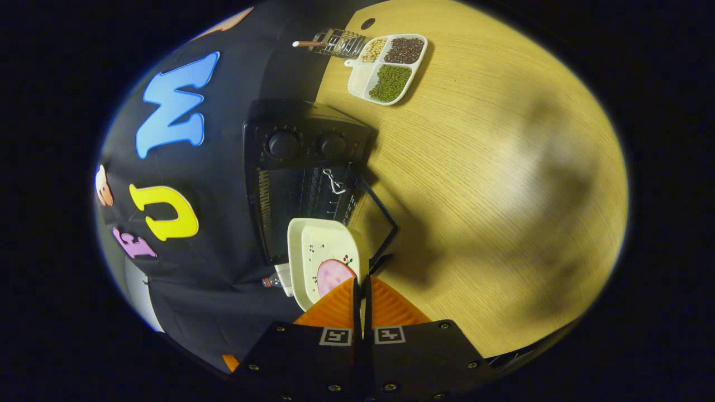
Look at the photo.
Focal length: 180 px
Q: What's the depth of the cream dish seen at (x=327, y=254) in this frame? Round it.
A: The camera is 8 in from the cream dish seen at (x=327, y=254).
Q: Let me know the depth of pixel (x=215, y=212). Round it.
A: About 21 in from the camera.
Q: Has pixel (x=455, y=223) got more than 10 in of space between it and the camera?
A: no
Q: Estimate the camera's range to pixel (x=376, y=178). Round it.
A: Maybe 11 in.
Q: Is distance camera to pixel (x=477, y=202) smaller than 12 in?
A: yes
